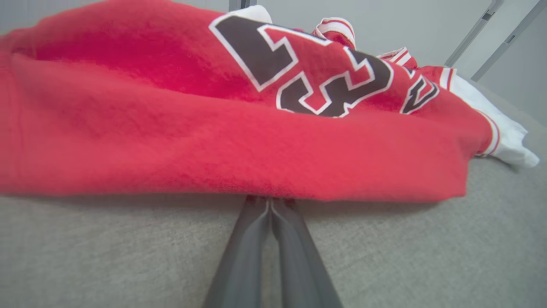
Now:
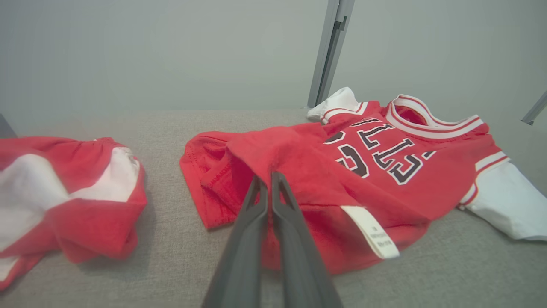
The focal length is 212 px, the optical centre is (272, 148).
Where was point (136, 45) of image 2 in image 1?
out of view
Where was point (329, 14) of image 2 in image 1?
out of view
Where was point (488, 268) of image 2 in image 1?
[437, 258]
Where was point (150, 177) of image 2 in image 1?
out of view
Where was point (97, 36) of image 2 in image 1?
out of view
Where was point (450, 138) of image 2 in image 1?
hidden
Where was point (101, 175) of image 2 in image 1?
out of view
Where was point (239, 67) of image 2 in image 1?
out of view
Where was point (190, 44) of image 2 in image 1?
out of view
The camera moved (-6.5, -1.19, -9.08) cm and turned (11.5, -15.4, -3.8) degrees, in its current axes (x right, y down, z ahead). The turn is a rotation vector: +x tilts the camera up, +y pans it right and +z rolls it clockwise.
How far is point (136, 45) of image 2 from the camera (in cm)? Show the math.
In image 1: out of view, so can't triangulate
Estimated depth ≈ 50.1 cm
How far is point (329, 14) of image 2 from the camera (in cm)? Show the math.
In image 1: out of view, so can't triangulate
Estimated depth ≈ 54.1 cm
